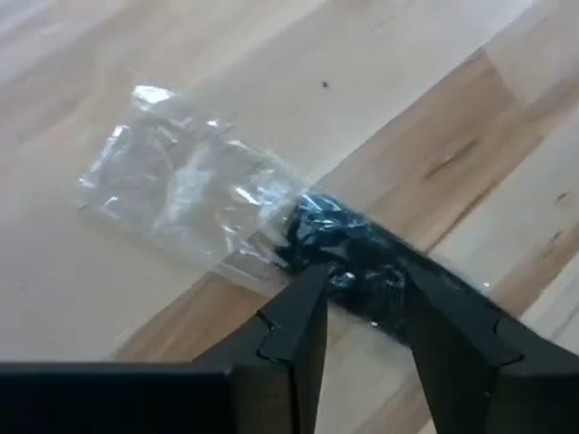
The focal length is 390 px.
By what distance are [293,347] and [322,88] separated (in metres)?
0.09

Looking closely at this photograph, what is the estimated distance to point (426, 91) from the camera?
13.3cm

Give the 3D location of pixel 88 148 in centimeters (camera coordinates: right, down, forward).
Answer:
(-5.4, -1.8, 11.2)

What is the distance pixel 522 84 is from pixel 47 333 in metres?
0.18

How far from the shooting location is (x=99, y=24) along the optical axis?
11.3 cm

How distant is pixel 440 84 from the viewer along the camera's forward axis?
134 mm

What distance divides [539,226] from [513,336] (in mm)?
99

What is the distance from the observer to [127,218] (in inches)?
4.44

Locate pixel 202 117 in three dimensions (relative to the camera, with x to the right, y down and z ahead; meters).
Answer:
(-0.025, -0.029, 0.118)

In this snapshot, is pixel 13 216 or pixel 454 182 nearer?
pixel 13 216

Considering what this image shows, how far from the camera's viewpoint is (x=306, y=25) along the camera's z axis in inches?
4.93

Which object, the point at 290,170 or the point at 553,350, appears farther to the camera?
the point at 290,170

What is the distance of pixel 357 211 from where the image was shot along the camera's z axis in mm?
126

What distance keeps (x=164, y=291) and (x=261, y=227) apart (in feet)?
0.11

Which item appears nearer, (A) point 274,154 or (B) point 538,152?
(A) point 274,154

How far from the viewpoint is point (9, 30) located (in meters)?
0.11

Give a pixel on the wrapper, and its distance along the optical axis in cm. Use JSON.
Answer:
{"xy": [182, 192], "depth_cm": 11.6}

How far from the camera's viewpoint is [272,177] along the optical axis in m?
0.12
